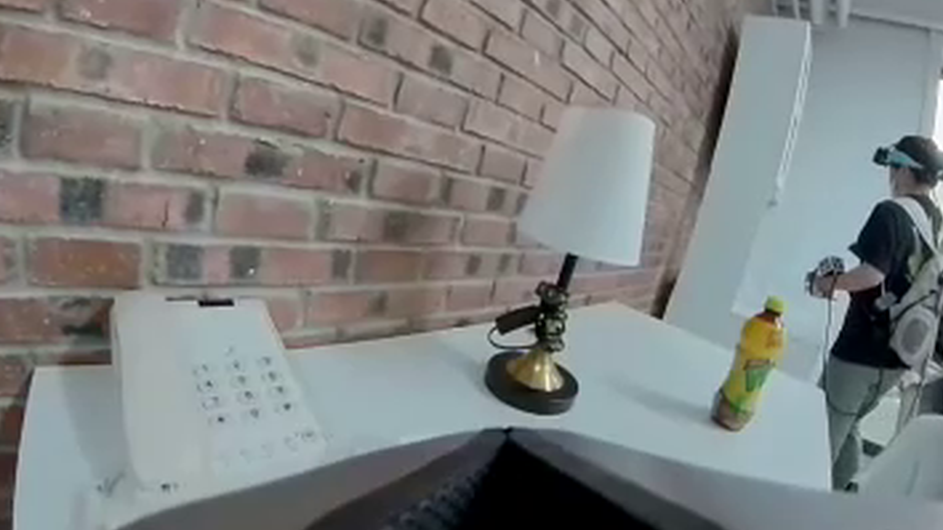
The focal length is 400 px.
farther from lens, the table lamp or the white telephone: The table lamp
